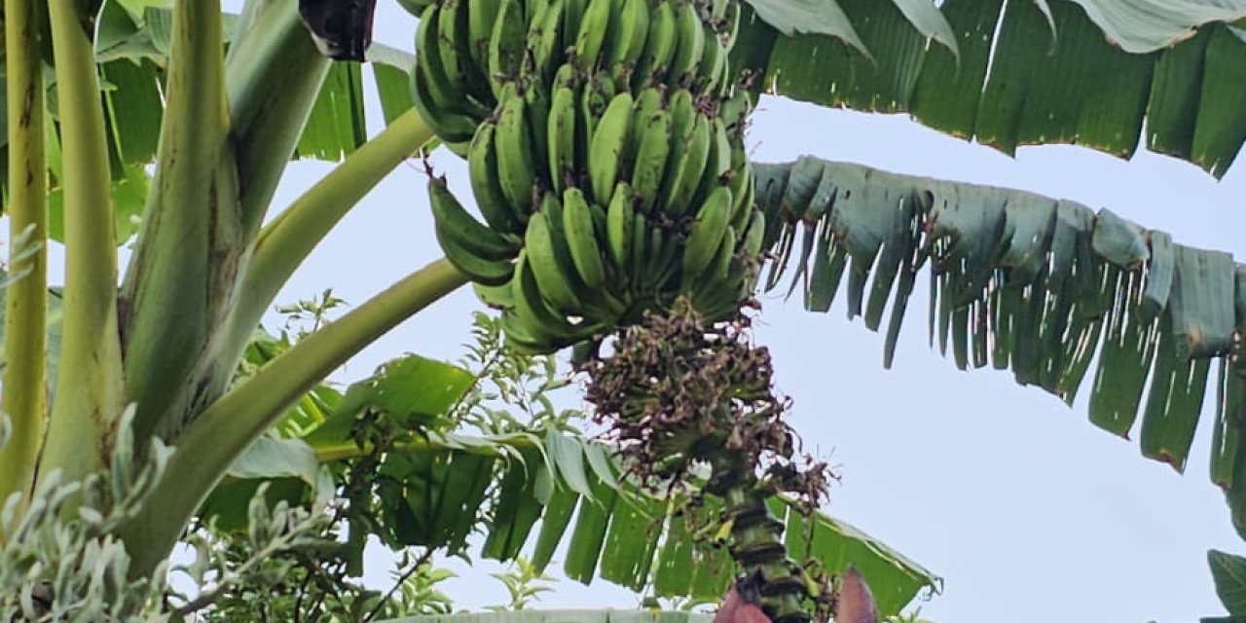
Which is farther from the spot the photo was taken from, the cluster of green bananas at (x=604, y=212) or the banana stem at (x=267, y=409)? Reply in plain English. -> I'd go with the banana stem.
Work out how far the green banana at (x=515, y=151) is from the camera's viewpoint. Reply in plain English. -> It's 225 cm away.
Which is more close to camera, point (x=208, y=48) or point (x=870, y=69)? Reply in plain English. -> I'd say point (x=208, y=48).
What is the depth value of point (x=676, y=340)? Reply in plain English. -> The depth is 204 cm.
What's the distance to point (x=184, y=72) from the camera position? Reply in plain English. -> Looks like 261 cm.
